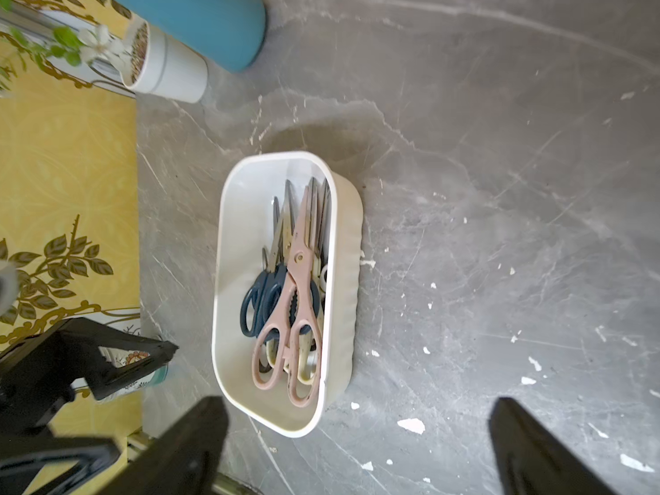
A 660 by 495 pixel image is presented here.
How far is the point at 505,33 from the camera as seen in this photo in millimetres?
232

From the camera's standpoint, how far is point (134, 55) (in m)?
0.447

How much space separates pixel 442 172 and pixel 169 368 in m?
0.537

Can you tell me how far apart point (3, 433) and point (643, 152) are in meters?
0.407

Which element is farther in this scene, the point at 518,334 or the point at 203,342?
the point at 203,342

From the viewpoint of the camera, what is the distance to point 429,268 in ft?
0.876

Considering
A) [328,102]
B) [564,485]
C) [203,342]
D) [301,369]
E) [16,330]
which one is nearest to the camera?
[564,485]

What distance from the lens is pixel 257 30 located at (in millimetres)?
385

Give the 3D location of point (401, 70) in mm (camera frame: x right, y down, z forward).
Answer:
(71, -161, 286)

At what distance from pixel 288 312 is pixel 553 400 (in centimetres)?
22.7

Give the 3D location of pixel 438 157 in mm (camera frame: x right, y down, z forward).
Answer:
(100, -76, 263)

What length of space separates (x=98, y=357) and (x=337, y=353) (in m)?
0.179

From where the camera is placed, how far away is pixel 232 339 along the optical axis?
0.360 m

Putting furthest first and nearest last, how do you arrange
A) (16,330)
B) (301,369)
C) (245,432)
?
(16,330), (245,432), (301,369)

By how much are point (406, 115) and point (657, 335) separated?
9.56 inches

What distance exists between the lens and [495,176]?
0.235m

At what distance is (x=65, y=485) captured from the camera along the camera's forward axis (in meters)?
0.180

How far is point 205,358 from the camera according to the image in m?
0.479

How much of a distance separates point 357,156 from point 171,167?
38.6cm

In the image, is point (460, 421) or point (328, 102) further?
point (328, 102)

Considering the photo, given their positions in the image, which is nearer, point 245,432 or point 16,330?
point 245,432

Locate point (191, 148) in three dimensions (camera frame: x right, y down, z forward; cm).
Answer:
(-22.6, -15.2, 51.0)

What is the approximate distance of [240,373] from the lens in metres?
0.356
